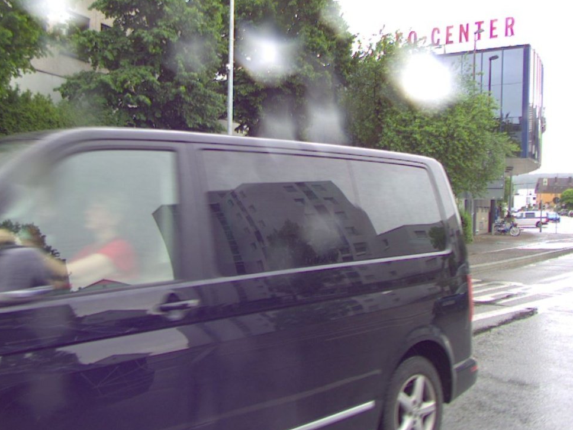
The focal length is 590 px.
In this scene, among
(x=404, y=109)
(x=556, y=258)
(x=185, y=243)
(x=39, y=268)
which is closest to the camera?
(x=185, y=243)

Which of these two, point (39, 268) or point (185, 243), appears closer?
point (185, 243)

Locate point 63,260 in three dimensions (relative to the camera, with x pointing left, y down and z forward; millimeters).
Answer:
(1171, 233, 2945)

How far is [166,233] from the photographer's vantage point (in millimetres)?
2670

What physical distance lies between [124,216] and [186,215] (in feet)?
1.19

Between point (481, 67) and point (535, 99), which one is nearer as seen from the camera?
point (481, 67)

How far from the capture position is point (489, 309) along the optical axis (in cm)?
1011

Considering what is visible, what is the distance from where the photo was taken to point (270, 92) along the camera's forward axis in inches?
1118

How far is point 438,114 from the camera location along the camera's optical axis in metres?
31.0

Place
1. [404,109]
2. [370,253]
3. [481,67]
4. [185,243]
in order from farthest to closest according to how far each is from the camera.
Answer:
[481,67]
[404,109]
[370,253]
[185,243]

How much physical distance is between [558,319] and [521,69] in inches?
1343

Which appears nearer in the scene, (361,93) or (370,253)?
(370,253)

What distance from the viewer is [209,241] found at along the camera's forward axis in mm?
2631

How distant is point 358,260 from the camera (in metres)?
3.45

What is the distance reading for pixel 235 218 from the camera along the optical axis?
104 inches

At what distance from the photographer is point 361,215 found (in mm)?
3518

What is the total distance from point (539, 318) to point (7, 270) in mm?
8166

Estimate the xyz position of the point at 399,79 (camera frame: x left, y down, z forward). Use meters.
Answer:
(-5.23, -6.21, 29.22)

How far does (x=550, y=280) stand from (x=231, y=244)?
542 inches

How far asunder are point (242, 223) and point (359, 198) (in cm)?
102

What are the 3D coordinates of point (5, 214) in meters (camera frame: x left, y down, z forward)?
(1.01, 0.00, 1.99)

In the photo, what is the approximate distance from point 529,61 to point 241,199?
41469 mm

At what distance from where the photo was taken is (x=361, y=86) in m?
30.0
